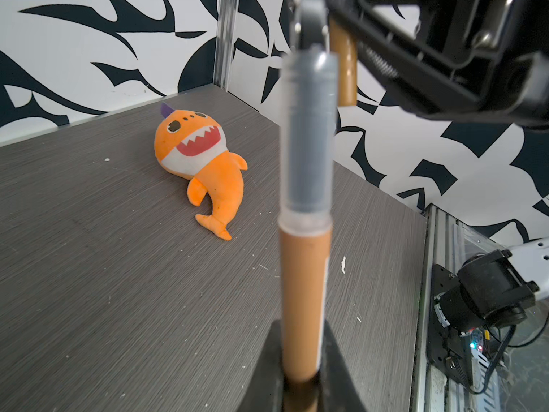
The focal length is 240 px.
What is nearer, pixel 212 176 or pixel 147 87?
pixel 212 176

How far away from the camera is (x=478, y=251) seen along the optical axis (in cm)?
55.6

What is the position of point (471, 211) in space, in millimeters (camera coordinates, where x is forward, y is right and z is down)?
(592, 523, 14)

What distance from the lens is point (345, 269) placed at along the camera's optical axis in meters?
0.43

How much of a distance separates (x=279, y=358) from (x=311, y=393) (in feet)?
0.04

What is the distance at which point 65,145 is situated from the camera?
1.500ft

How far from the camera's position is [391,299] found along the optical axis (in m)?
0.42

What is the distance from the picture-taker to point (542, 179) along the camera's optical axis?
479mm

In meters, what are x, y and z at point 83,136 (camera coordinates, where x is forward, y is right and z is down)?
(0.481, -0.348, -0.120)

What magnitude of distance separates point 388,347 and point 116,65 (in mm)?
716

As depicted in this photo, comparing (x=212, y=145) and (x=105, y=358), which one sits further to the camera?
(x=212, y=145)

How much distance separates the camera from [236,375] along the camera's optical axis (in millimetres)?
301

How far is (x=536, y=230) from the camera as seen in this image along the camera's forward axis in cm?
53.2

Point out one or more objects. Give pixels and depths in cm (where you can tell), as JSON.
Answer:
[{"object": "orange-brown pen", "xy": [304, 290]}, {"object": "mustard-orange pen cap", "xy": [344, 65]}, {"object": "orange shark plush", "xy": [201, 159], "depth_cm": 41.7}]

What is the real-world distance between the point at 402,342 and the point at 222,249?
31.7cm

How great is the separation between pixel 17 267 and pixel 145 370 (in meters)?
0.20

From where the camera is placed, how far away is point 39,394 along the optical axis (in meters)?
0.26

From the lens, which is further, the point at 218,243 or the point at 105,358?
the point at 218,243
